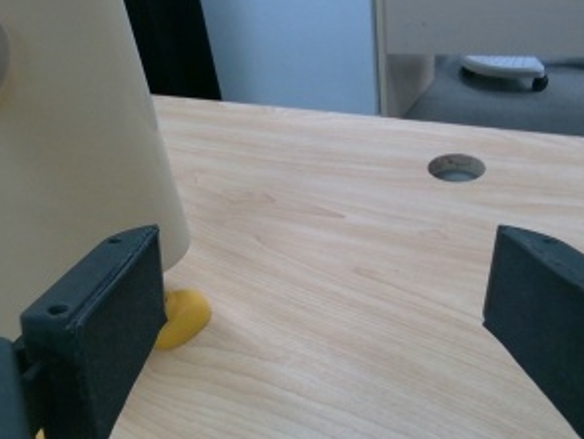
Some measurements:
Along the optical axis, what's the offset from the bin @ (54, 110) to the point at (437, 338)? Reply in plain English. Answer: Estimated 9.1 cm.
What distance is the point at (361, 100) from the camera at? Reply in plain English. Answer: I'd estimate 164.5 cm.
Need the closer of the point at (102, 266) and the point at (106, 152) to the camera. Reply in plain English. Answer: Pretty sure it's the point at (102, 266).
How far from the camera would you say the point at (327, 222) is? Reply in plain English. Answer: It's 36.2 cm away.
